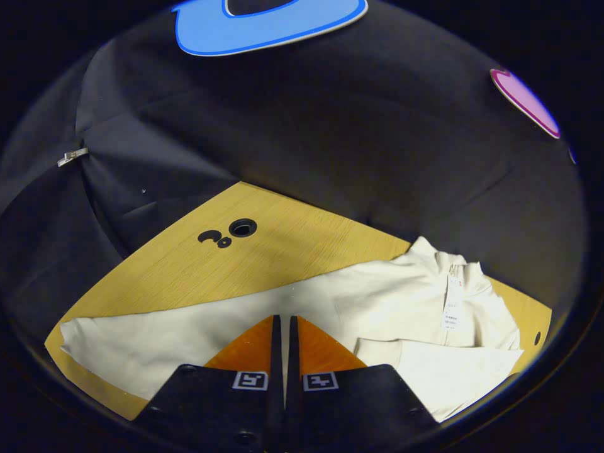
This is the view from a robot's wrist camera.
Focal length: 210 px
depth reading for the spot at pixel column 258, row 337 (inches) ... 4
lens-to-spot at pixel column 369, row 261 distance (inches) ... 14
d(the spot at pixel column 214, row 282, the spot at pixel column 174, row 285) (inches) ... 4
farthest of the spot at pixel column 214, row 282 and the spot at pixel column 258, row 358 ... spot at pixel column 214, row 282
